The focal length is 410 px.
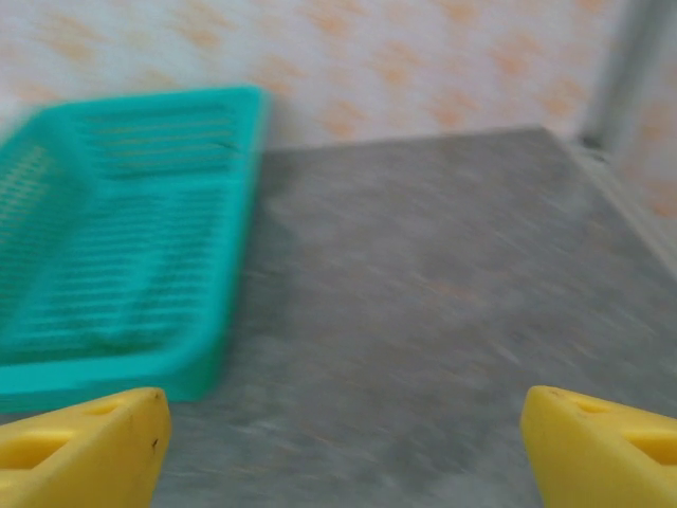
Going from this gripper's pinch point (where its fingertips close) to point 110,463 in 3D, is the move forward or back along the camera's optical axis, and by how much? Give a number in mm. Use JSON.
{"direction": "back", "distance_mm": 21}

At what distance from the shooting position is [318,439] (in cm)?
27.9

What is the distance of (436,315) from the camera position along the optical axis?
345 millimetres

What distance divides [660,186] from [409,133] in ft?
1.00

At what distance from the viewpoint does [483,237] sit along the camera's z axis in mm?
407

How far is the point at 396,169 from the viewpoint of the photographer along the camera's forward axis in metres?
0.50

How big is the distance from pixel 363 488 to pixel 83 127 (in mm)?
471

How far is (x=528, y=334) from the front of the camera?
0.33 meters

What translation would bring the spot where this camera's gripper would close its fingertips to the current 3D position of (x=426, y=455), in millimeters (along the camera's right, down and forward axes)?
(54, 98, 174)

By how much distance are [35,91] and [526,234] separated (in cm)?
57.2

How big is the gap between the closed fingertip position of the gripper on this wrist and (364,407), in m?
0.21

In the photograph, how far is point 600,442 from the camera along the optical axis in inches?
2.62

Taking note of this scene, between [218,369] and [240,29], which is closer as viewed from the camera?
[218,369]

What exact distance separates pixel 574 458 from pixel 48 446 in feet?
0.30

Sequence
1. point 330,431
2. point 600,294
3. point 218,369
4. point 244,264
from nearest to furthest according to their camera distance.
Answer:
point 330,431, point 218,369, point 600,294, point 244,264

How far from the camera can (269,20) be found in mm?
447

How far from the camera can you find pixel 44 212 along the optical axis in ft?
1.38

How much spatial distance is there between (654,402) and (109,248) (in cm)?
49.2

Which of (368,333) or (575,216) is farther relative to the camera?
(575,216)

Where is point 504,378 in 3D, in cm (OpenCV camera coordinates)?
(11.8, 9.4, 30.1)

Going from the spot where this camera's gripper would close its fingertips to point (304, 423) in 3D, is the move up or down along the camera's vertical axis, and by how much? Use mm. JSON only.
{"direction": "down", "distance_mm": 86}

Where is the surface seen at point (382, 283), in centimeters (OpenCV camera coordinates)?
(3.6, 2.9, 37.4)

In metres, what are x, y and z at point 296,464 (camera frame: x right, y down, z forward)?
(-0.030, 0.140, 0.269)

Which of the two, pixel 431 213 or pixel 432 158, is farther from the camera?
pixel 432 158

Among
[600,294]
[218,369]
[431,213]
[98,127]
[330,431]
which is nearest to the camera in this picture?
[330,431]

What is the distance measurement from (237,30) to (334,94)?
13.0 centimetres

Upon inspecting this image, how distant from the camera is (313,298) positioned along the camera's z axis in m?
0.37
